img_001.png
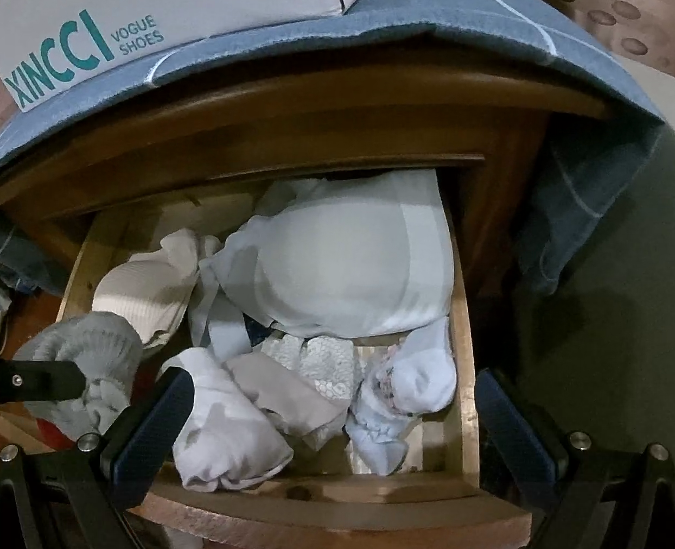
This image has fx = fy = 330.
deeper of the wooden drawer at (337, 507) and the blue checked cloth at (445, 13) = wooden drawer
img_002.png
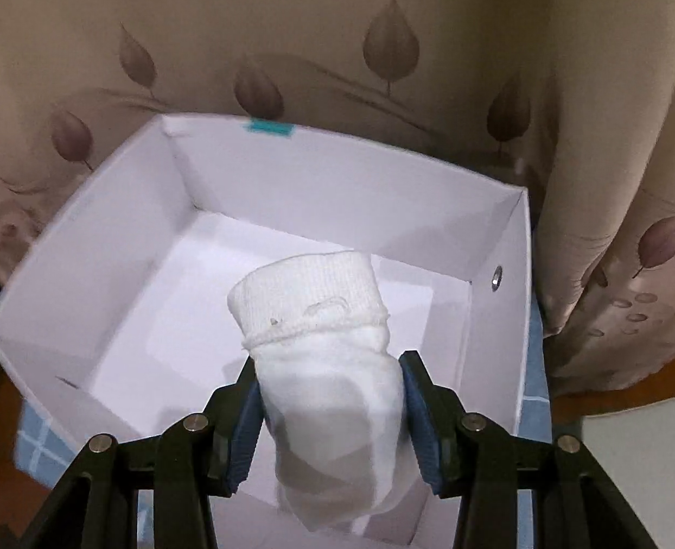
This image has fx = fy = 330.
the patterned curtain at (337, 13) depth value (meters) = 0.233
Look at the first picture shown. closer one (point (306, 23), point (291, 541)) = point (306, 23)
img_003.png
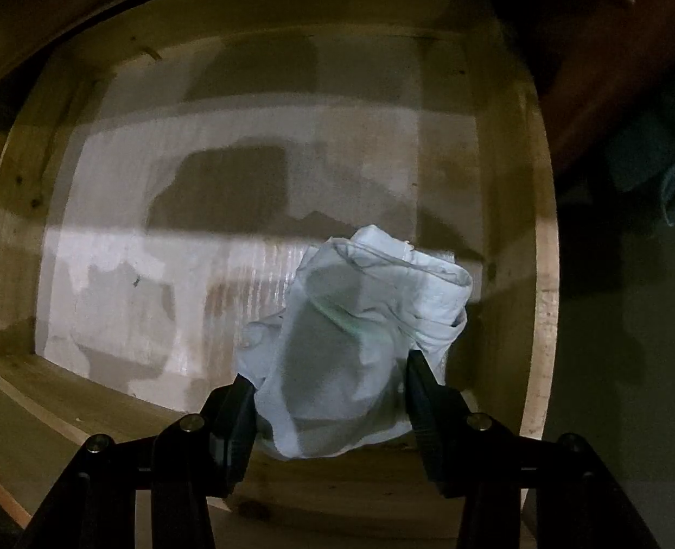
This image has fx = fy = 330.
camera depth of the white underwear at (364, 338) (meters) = 0.106
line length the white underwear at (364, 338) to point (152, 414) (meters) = 0.143
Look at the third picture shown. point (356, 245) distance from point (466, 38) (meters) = 0.189
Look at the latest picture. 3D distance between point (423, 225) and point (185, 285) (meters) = 0.143
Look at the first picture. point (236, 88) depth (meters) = 0.103
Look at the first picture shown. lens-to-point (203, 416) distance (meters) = 0.171
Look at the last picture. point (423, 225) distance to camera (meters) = 0.175
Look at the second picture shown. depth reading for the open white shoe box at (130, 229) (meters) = 0.255
